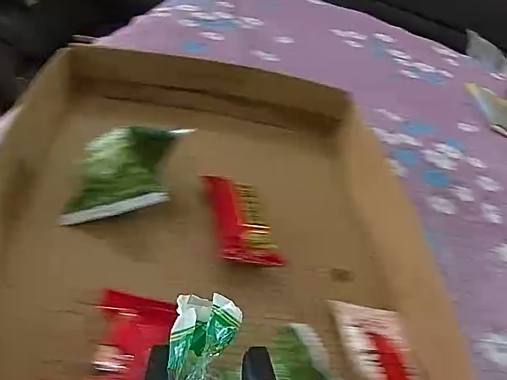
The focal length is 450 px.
To be horizontally centred in the photo, the big green pack near <120, 172> would need to move right.
With respect to the big green pack near <120, 172>, the box near <380, 177> is positioned to the right in the frame.
The big green pack near <120, 172>, as compared with the long red pack near <241, 224>, is found further to the left in the image.
